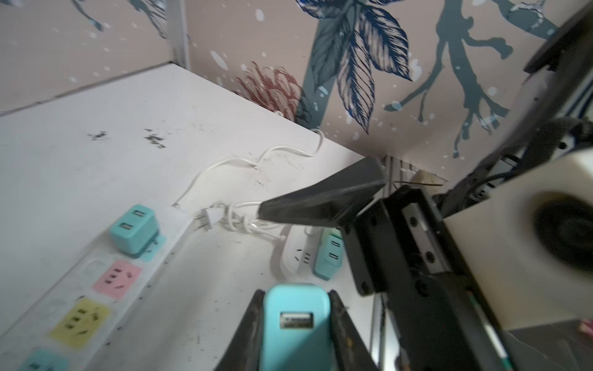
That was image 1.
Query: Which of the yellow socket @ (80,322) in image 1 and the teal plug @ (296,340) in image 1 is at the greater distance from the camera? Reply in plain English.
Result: Seen from the camera, of the yellow socket @ (80,322) in image 1 and the teal plug @ (296,340) in image 1 the further one is the yellow socket.
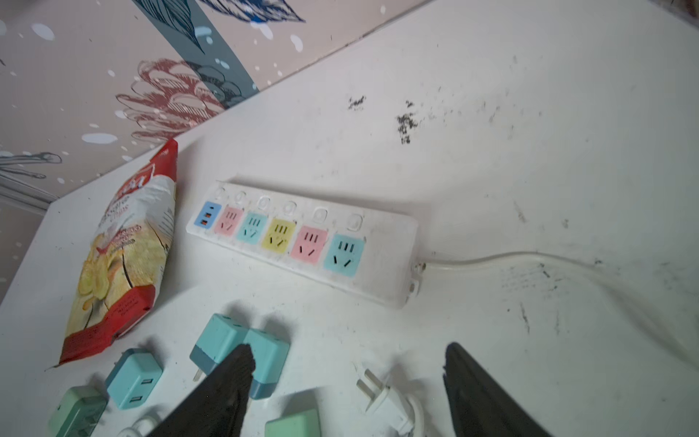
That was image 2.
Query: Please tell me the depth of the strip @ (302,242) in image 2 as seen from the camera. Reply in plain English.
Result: In camera coordinates, the strip @ (302,242) in image 2 has a depth of 257 mm.
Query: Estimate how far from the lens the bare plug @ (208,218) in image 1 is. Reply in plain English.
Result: Along the camera's viewing axis, the bare plug @ (208,218) in image 1 is 318 mm out.
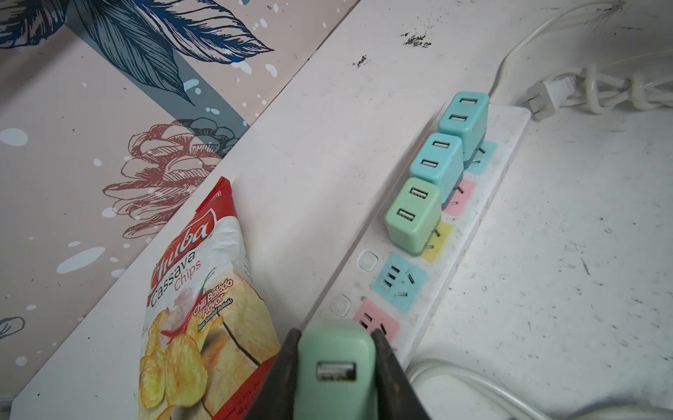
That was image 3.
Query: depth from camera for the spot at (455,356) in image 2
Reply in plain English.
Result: Relative to the camera, the spot at (455,356) in image 2 sits at a depth of 85 mm.
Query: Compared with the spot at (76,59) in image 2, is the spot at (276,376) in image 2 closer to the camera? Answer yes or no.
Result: yes
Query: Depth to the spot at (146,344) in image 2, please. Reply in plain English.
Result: The spot at (146,344) in image 2 has a depth from the camera of 311 mm.
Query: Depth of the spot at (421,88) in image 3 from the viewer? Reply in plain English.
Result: The spot at (421,88) in image 3 is at a depth of 322 mm.
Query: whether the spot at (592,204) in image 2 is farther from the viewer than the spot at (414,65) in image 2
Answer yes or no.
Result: no
